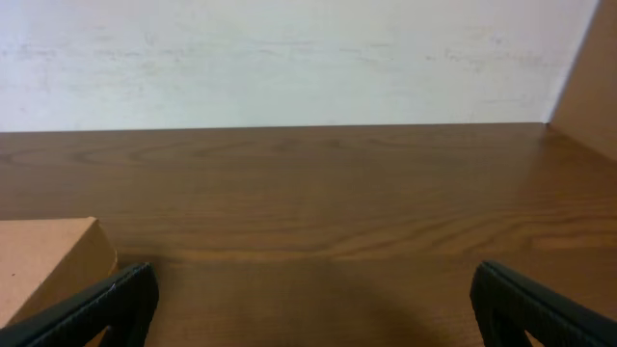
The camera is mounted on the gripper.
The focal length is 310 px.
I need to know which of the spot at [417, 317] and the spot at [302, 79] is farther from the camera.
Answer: spot at [302, 79]
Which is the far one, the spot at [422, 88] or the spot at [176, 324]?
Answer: spot at [422, 88]
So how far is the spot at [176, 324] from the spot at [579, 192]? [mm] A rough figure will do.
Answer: 538
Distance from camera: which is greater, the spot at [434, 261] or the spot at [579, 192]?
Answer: spot at [579, 192]
